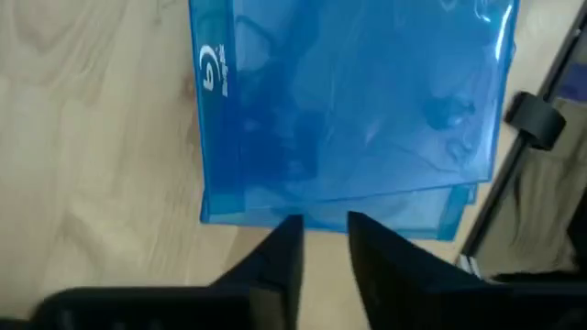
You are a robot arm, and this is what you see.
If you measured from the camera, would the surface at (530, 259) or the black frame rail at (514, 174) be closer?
the black frame rail at (514, 174)
